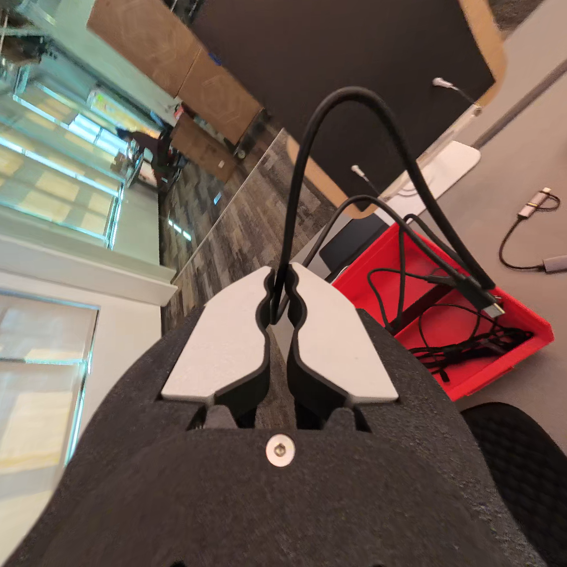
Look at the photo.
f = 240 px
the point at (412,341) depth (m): 0.493
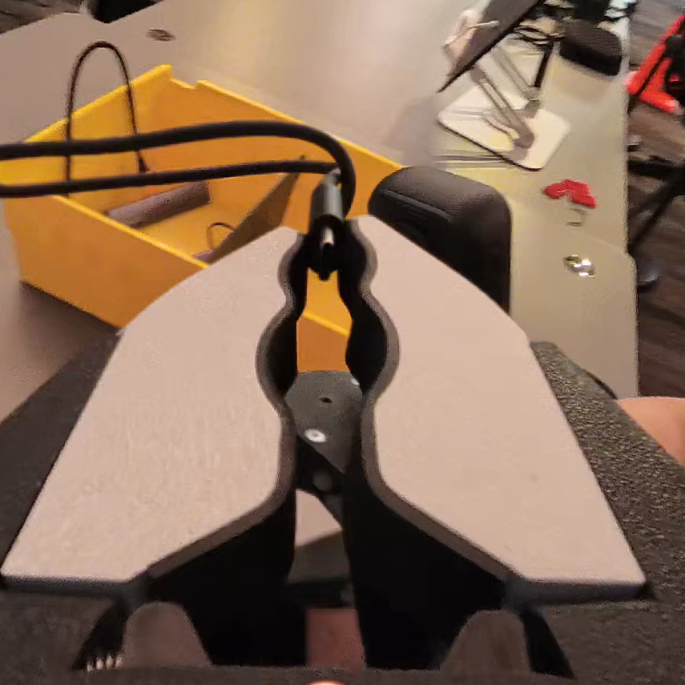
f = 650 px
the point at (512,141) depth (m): 0.933
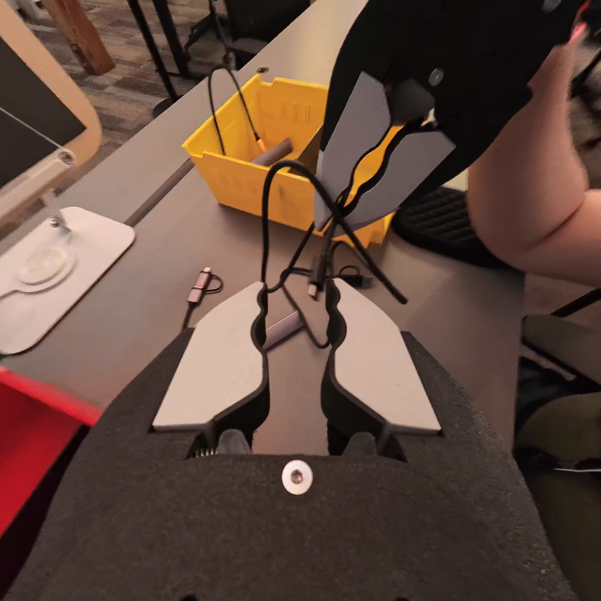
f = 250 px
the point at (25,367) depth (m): 0.310
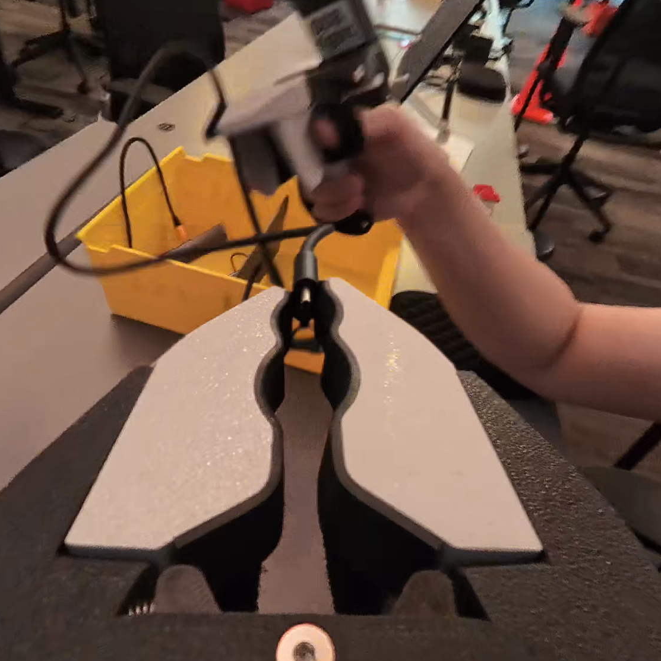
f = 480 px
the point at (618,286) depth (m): 2.010
